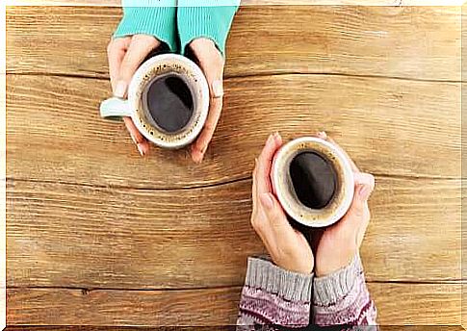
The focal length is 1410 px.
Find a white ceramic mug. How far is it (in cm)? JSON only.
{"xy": [139, 96], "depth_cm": 157.2}
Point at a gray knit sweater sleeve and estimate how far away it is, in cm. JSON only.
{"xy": [274, 296], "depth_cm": 159.9}
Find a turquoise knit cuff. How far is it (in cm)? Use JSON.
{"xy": [150, 23], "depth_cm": 159.6}
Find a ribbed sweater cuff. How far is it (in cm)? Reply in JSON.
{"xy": [278, 280], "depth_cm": 159.4}
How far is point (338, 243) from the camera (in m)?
1.582
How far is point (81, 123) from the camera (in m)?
1.611
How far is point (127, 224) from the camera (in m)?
1.607
